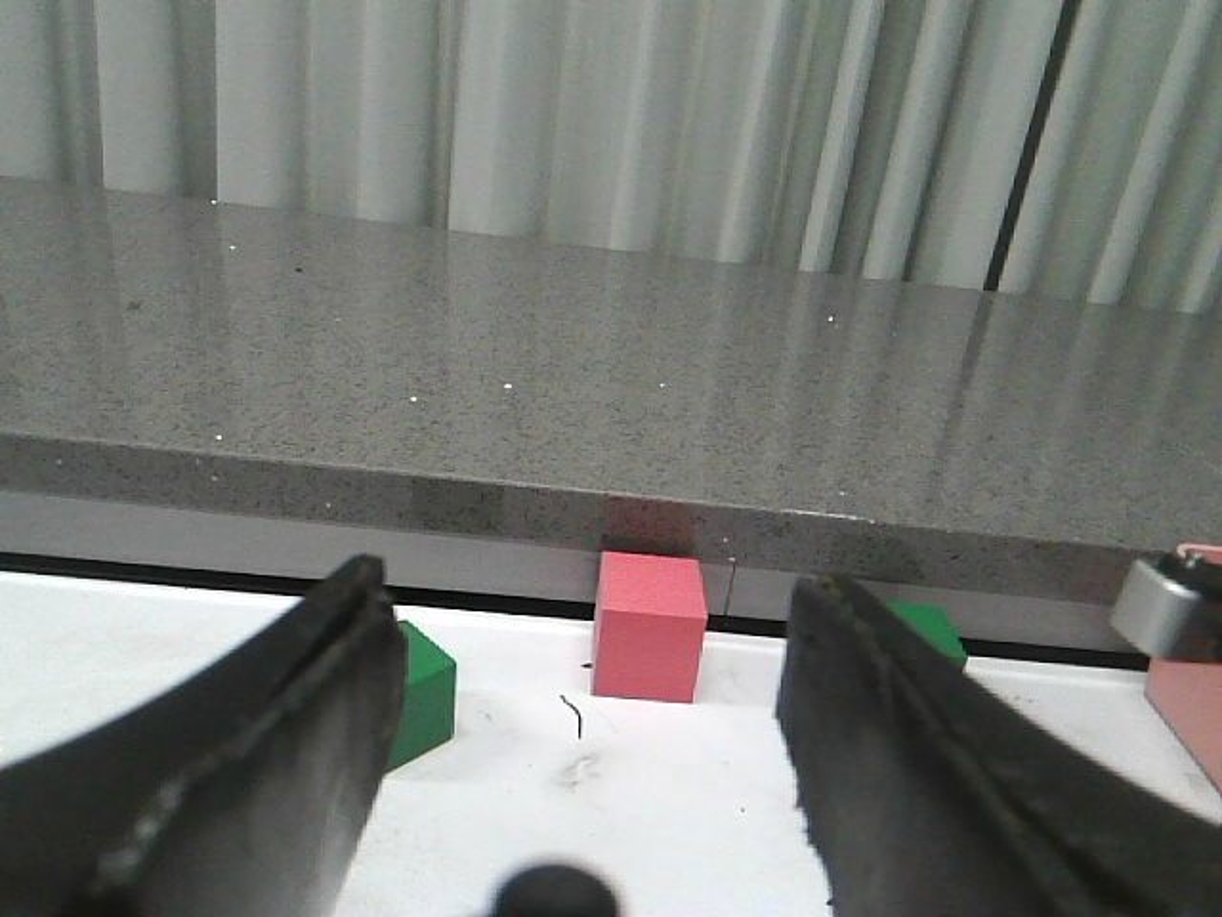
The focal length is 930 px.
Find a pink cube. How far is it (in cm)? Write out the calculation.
Pixel: (652, 616)
Endpoints: (643, 698), (656, 556)
Apparent size = sqrt((656 - 643)^2 + (698 - 556)^2) = 143 px
Actual size ≈ 8.2 cm
Depth = focal length * actual size / apparent size = 930 * 8.2 / 143 = 53.3 cm
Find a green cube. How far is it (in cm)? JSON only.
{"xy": [426, 721], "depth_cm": 47.8}
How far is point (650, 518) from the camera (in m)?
0.577
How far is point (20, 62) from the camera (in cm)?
108.1
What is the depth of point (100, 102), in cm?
109.5
